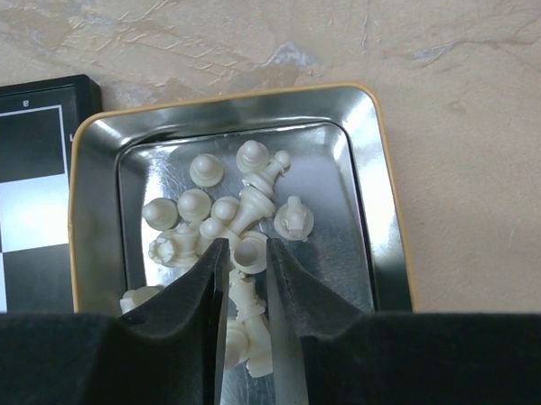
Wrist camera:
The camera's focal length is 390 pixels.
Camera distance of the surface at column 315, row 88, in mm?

146

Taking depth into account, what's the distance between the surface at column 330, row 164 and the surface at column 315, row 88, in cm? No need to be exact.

5

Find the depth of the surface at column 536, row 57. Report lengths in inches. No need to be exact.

8

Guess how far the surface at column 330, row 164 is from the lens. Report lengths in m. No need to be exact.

0.19

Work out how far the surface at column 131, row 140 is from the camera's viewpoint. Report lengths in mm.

177

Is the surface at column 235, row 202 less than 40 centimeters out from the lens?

yes

